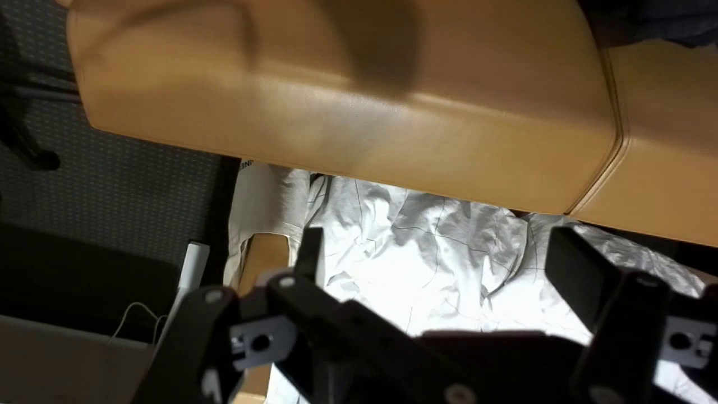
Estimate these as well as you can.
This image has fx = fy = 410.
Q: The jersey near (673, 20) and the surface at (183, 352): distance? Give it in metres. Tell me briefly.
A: Roughly 0.669 metres in a straight line.
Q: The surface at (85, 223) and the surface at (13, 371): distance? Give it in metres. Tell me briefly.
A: Roughly 0.850 metres in a straight line.
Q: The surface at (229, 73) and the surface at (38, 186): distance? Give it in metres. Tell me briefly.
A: Roughly 1.493 metres in a straight line.
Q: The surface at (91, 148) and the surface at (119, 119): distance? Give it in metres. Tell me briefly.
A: Roughly 1.160 metres in a straight line.
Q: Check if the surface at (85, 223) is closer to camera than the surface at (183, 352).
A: no
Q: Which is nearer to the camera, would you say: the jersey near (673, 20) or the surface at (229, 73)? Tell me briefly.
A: The surface at (229, 73) is in front.
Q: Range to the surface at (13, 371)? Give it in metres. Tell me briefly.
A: Estimated at 1.833 metres.
